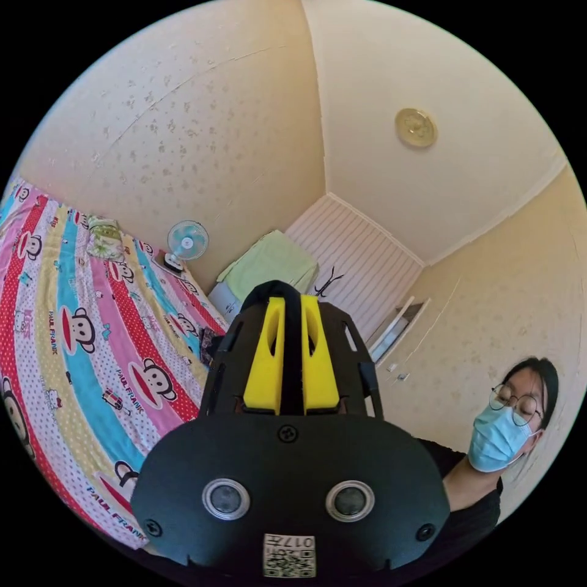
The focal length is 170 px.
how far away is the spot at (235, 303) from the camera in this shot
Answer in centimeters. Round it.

210 cm

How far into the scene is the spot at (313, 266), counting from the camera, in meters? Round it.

2.14 m

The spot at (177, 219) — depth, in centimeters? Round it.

119 cm

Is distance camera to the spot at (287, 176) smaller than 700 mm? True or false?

False

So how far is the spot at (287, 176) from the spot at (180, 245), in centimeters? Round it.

140 cm

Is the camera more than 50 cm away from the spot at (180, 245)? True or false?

True

